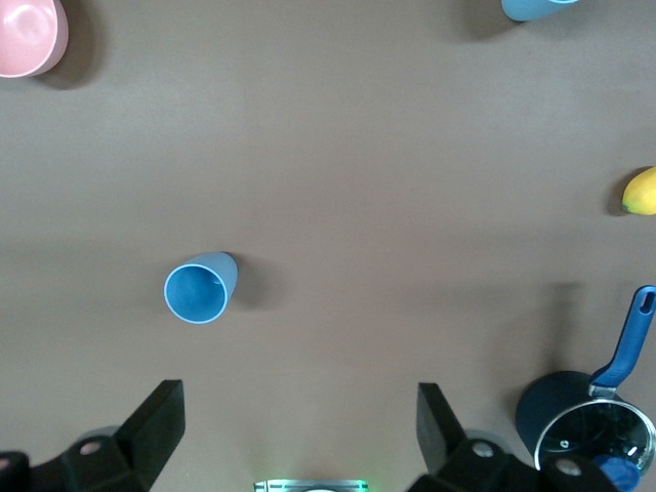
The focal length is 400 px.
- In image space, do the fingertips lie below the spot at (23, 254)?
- Yes.
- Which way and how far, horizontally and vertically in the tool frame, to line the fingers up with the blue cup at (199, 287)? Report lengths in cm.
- 16.9 cm to the left, 4.1 cm down.
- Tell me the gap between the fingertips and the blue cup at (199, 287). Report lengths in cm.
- 42.7 cm.
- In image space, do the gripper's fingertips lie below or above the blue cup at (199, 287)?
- Below.
